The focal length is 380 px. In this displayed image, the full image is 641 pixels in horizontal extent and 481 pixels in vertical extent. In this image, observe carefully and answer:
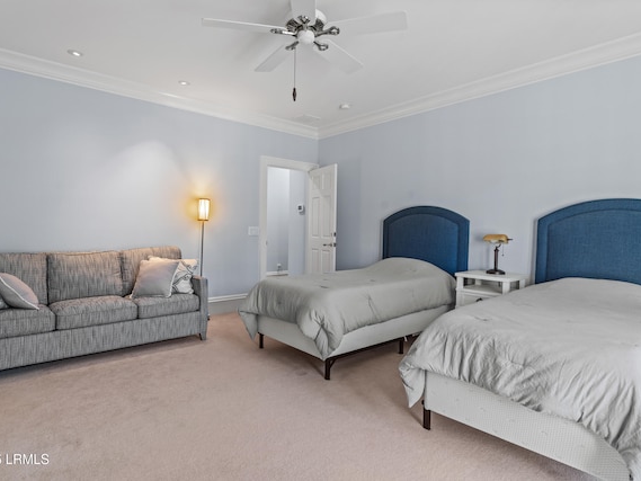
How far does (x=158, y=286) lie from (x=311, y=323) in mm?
1755

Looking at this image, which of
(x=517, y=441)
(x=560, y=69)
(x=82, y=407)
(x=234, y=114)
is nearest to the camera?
(x=517, y=441)

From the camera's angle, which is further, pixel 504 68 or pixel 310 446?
pixel 504 68

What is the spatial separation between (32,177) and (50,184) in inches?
6.2

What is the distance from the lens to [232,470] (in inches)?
75.1

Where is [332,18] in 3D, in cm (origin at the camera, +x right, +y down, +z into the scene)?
(9, -167, 284)

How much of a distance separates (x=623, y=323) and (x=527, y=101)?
97.0 inches

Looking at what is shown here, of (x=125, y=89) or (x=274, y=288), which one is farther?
(x=125, y=89)

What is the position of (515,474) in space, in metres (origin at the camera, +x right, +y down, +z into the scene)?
(0.99, 1.18, 1.91)

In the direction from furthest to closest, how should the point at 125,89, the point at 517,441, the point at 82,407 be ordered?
1. the point at 125,89
2. the point at 82,407
3. the point at 517,441

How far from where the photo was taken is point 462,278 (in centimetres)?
390

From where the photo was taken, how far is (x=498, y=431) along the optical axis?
6.58 feet

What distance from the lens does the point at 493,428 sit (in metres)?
2.02

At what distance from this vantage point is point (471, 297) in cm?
381

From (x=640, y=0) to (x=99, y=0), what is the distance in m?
3.71

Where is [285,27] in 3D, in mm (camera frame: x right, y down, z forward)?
(-243, -1486, 2633)

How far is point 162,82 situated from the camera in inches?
165

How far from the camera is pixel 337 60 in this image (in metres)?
2.94

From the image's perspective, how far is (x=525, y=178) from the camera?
3.76 meters

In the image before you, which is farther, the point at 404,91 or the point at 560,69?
the point at 404,91

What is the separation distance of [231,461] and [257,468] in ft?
0.51

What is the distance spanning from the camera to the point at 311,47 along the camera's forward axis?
320 cm

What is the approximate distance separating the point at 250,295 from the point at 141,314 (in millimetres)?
1055
